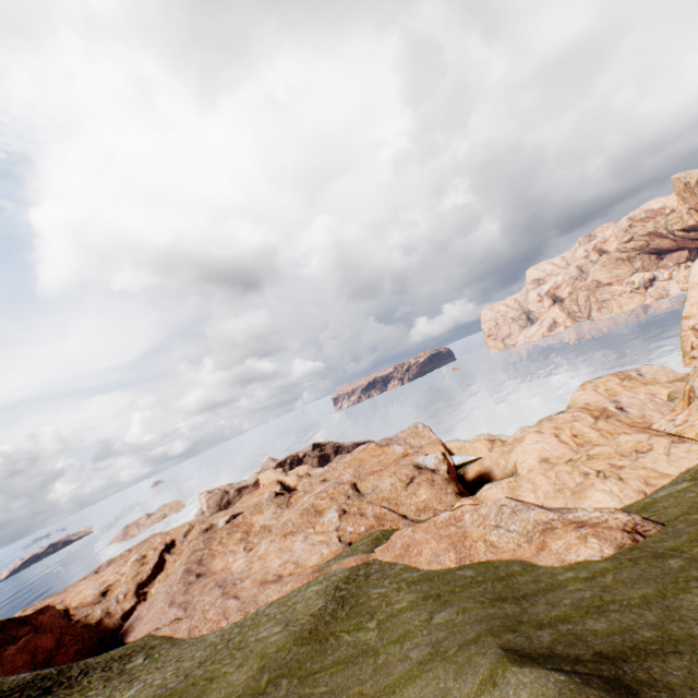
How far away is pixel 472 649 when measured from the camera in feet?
34.7

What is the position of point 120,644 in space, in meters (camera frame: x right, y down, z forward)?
(-25.39, 32.78, 38.78)

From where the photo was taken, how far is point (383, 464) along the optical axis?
181ft

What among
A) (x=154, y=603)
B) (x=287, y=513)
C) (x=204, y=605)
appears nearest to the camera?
(x=204, y=605)

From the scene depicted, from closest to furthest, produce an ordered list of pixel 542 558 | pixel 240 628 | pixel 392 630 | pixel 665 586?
1. pixel 665 586
2. pixel 392 630
3. pixel 542 558
4. pixel 240 628

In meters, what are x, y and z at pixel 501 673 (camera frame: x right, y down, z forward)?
(3.57, 7.60, 8.18)

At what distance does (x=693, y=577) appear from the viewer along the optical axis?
11797 mm

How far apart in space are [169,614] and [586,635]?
3861 centimetres

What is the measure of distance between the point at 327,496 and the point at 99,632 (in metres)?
30.6

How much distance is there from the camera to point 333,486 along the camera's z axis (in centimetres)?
4828

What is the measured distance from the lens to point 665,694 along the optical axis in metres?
6.76

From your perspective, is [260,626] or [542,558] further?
[260,626]

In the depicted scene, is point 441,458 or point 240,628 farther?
point 441,458

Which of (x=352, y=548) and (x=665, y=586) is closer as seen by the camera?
(x=665, y=586)

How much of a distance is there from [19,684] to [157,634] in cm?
1135

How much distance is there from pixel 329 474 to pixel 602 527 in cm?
4894

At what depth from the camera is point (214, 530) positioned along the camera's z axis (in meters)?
54.9

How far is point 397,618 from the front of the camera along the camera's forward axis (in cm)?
1655

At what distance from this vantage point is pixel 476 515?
2397cm

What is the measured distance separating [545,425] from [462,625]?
1088 inches

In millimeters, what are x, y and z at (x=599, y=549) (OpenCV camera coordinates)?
(11609, 9283, 16188)

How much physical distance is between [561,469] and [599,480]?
309 centimetres

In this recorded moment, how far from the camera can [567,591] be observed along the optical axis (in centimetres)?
1352
